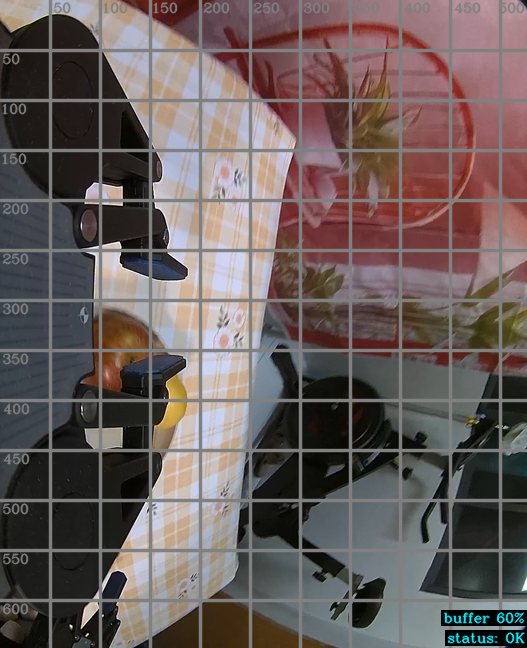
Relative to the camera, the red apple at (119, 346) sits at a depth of twenty-one centimetres.
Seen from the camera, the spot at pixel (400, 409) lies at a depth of one hundred fifty centimetres.
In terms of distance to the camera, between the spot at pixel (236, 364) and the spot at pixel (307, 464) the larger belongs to the spot at pixel (307, 464).
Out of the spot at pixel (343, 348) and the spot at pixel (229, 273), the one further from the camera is the spot at pixel (343, 348).
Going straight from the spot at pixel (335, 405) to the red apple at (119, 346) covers one hundred twenty-eight centimetres.
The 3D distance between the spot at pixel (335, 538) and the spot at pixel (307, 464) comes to forty centimetres.
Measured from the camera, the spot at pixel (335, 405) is one hundred thirty-six centimetres away.
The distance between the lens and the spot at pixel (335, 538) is one hundred eleven centimetres.
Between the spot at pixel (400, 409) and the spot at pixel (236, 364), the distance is one hundred thirty-nine centimetres.
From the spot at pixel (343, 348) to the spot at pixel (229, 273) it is seventy centimetres.
